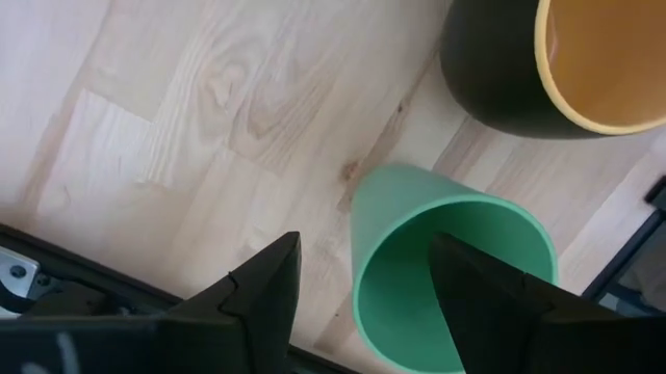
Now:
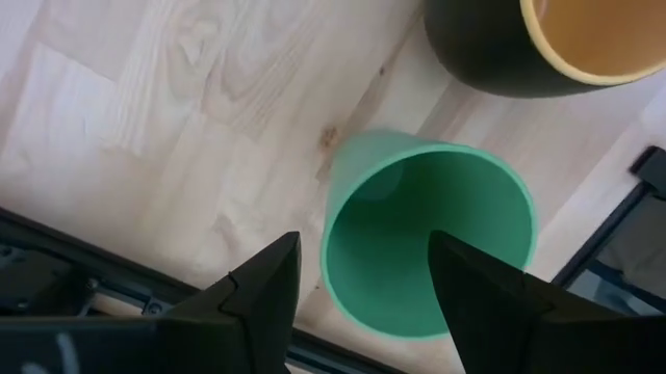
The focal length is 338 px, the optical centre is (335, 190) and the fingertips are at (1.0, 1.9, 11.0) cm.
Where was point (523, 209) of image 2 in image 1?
[539, 240]
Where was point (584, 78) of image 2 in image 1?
[590, 126]
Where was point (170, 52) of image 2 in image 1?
[201, 95]
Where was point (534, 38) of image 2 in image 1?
[544, 87]
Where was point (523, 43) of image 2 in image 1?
[534, 90]
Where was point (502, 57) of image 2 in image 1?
[514, 102]
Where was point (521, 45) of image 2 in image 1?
[534, 89]
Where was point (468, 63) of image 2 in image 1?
[483, 106]
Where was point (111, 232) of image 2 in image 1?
[141, 261]
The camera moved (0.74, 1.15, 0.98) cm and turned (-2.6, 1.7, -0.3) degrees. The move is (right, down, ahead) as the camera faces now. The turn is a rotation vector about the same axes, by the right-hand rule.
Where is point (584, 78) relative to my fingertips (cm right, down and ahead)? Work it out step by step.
In image 1: (590, 126)
Lens distortion: small
With the camera's turn undone = (590, 126) rotated by (2.6, -1.7, 0.3) degrees = (577, 113)
Shift in y = 113 - 78 = 35 px
Pixels from centre = 113 - 190 = -77 px
Depth = (focal length * move down - pixels from centre * move ahead) / shift = (338 * 1.15 - (-77) * 0.98) / 35 = (388.7 - (-75.46)) / 35 = 464.16 / 35 = 13.3 cm
Right of the camera = (x - centre x) * depth / focal length = (584 - 335) * 13.3 / 338 = 9.8 cm
Down from the camera = (y - centre y) * depth / focal length = (78 - 190) * 13.3 / 338 = -4.4 cm
Offset = (right, down, depth) - fingertips = (9.8, -4.4, 13.3) - (1.0, 1.9, 11.0) = (8.8, -6.3, 2.3) cm
If I closed now, would that point be between the fingertips? no
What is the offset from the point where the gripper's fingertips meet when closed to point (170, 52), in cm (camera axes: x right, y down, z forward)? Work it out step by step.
In image 1: (201, 95)
Lens distortion: small
With the camera's turn undone = (201, 95) rotated by (2.6, -1.7, 0.3) degrees = (188, 76)
Shift in y = 76 - 52 = 24 px
Pixels from centre = 76 - 190 = -114 px
Depth = (focal length * move down - pixels from centre * move ahead) / shift = (338 * 1.15 - (-114) * 0.98) / 24 = (388.7 - (-111.72)) / 24 = 500.42 / 24 = 20.9 cm
Right of the camera: about -10.4 cm
Down from the camera: about -8.6 cm
Offset = (right, down, depth) - fingertips = (-10.4, -8.6, 20.9) - (1.0, 1.9, 11.0) = (-11.4, -10.5, 9.9) cm
If I closed now, would that point be between the fingertips? no
